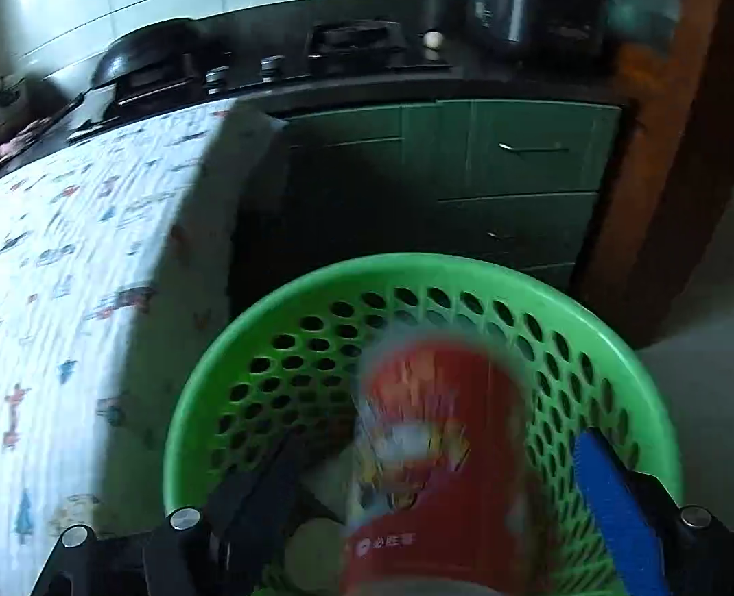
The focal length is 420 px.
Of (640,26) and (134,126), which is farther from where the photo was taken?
(640,26)

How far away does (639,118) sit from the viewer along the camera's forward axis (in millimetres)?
669

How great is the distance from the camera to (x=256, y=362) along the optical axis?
0.26 meters

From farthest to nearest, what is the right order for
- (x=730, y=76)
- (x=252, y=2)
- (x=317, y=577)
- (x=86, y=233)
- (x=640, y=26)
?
(x=252, y=2), (x=640, y=26), (x=730, y=76), (x=86, y=233), (x=317, y=577)

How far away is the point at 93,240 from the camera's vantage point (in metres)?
0.32

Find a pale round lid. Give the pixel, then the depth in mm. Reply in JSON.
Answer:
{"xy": [315, 553], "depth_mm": 226}

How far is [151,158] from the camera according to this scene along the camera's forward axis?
426mm

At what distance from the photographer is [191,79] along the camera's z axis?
728mm

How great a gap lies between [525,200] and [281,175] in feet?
1.58

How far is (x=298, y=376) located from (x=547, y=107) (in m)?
0.66

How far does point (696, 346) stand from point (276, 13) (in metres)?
1.61

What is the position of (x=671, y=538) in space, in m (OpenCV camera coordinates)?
(0.056, 0.046, 0.055)

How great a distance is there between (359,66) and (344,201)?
0.845ft

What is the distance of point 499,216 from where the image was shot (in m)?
0.82

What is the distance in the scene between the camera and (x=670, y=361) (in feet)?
3.43

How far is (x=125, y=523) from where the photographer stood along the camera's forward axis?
162 mm

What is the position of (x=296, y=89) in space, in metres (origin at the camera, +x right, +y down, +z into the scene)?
(-0.123, -0.334, 0.618)

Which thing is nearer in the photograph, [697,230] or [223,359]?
[223,359]
